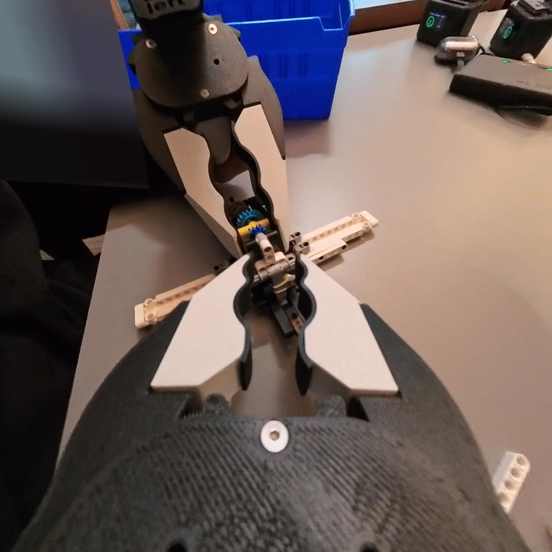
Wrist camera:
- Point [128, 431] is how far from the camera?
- about 5.4 cm
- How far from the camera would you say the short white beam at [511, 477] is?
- about 13.3 cm
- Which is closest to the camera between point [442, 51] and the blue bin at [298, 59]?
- the blue bin at [298, 59]
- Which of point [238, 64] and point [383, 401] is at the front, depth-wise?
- point [383, 401]
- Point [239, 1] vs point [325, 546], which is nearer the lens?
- point [325, 546]
